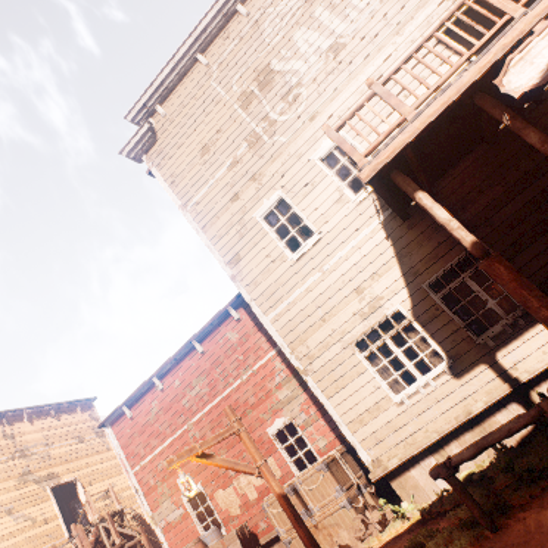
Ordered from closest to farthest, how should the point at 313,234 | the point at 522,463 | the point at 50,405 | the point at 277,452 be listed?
1. the point at 522,463
2. the point at 313,234
3. the point at 277,452
4. the point at 50,405

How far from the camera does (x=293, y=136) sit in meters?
12.1

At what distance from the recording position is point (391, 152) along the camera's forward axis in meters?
7.75

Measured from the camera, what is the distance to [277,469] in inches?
567

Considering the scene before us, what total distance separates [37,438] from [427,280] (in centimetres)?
1932

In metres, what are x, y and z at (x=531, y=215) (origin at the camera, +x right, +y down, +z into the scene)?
(4.78, -1.14, 9.95)

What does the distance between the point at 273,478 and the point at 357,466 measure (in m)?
5.77

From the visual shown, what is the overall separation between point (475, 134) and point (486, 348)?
4.14 m

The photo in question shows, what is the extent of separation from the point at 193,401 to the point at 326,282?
7213mm

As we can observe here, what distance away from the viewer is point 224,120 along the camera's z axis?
13019 millimetres

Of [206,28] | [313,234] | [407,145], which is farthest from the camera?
[206,28]

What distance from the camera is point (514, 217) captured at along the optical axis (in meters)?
10.0

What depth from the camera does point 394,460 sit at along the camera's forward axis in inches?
406

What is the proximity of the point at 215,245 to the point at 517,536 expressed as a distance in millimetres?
8925

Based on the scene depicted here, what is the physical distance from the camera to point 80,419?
78.3ft

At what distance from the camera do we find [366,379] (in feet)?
35.4

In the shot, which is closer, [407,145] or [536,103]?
[407,145]

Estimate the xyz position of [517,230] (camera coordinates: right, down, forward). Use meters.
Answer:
(4.57, -0.86, 10.00)

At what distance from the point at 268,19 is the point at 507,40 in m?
7.42

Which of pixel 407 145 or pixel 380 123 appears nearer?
pixel 407 145

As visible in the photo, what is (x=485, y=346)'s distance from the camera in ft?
32.8

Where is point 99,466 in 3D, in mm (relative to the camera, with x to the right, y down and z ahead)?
(-8857, 9665, 22823)

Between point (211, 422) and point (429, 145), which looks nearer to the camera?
point (429, 145)
